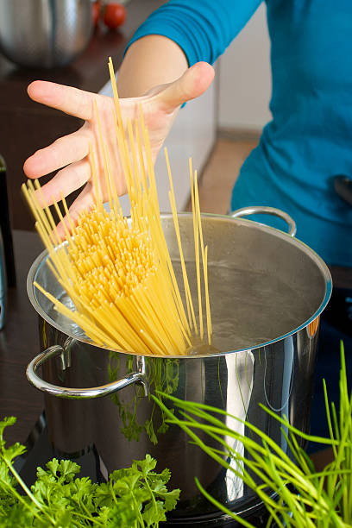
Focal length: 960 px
The real-world width of the saucepan at (219, 375) is close to 0.264m.
The object referred to as the bundle of spaghetti at (126, 256) is roughly 0.235m long.
The direct distance between the bundle of spaghetti at (126, 256) and the saucepan at (219, 375) works out to 0.117m.
